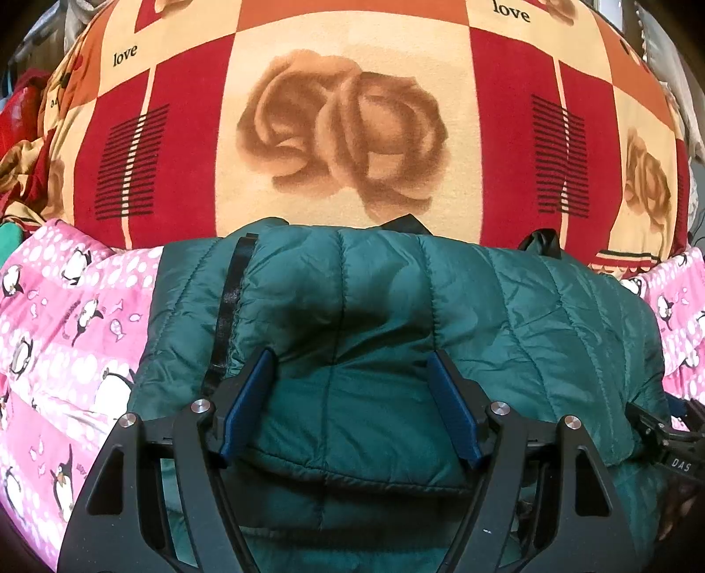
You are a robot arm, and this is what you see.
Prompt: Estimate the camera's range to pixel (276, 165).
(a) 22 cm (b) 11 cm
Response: a

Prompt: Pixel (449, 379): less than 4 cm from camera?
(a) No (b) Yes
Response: a

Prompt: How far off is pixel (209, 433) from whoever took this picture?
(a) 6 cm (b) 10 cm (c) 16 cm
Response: a

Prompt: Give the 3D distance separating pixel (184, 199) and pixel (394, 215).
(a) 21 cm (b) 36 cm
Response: a

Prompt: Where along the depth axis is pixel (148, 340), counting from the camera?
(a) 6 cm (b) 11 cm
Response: b

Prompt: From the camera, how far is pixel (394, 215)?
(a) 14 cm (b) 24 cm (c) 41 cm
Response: b

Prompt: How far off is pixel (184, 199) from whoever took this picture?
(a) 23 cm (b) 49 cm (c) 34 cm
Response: a

